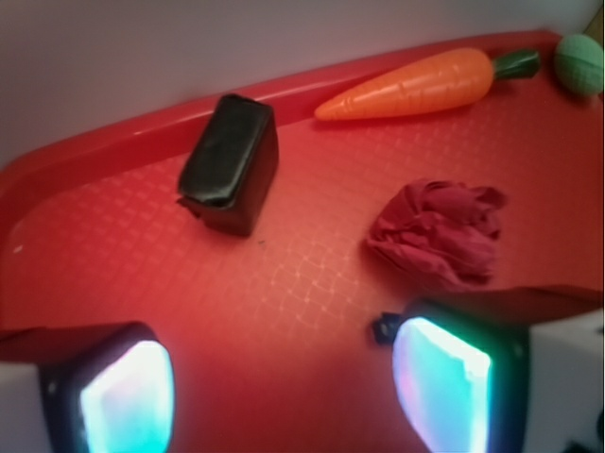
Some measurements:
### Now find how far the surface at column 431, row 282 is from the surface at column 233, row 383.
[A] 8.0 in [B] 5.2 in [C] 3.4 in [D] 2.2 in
C

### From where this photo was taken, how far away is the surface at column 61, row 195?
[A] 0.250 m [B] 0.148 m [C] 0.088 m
B

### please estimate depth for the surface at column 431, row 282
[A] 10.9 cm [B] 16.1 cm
A

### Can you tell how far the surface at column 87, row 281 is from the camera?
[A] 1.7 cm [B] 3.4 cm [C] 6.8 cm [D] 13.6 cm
D

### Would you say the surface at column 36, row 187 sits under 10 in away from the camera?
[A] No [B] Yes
B

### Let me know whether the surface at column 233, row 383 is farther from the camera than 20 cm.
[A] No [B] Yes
A

